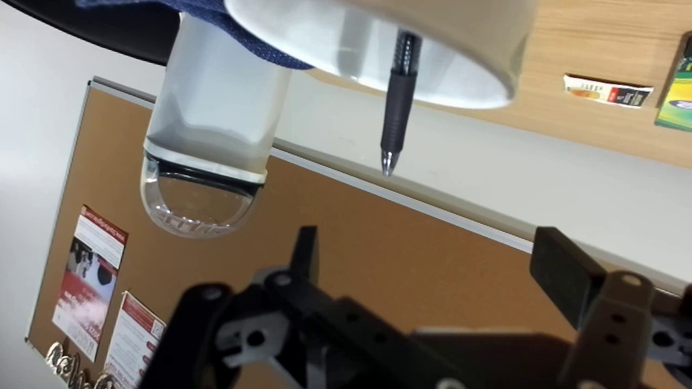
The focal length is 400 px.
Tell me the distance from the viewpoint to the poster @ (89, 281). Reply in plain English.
The poster @ (89, 281) lies at roughly 50.1 inches from the camera.
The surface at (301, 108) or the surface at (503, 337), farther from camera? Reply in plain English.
Between the surface at (301, 108) and the surface at (503, 337), the object deeper in the scene is the surface at (301, 108).
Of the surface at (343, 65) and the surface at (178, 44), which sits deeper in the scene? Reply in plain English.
From the camera's viewpoint, the farther of the surface at (343, 65) and the surface at (178, 44) is the surface at (178, 44).
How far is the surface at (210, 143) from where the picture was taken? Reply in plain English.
The depth of the surface at (210, 143) is 16.6 inches.
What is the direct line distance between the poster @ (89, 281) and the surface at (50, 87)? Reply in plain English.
The direct distance between the poster @ (89, 281) and the surface at (50, 87) works out to 29.0 inches.
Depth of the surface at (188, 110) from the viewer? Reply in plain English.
The scene depth at the surface at (188, 110) is 16.1 inches.
